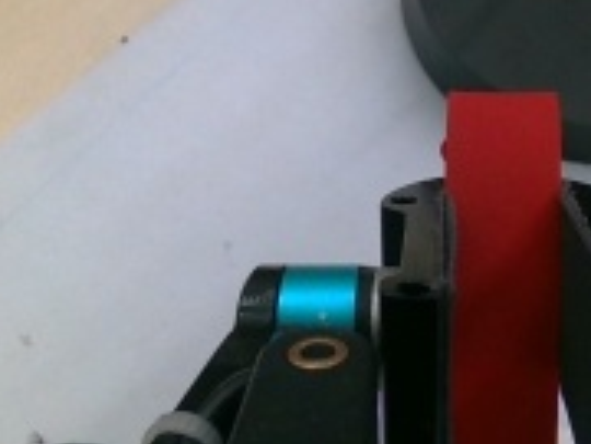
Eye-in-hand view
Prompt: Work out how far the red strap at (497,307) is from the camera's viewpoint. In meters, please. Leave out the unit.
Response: 0.085

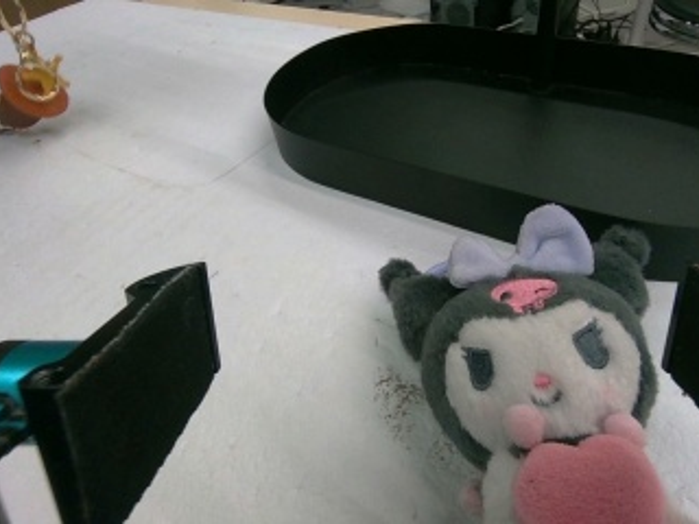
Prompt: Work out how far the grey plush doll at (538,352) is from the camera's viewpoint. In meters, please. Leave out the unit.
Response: 0.114

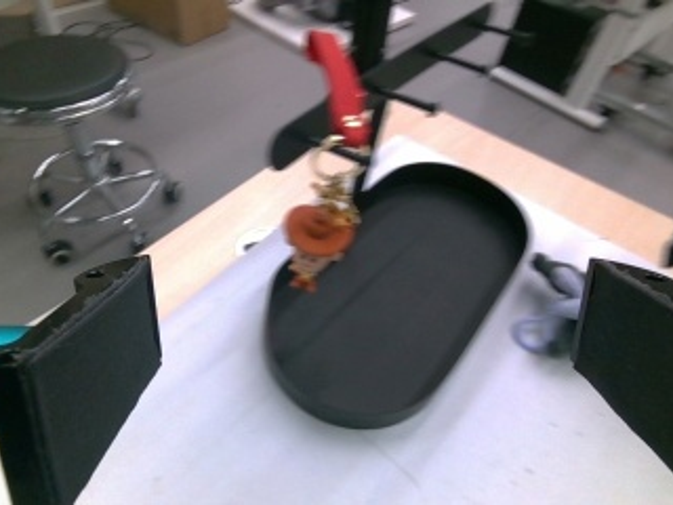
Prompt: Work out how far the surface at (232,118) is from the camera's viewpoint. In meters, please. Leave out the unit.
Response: 1.603

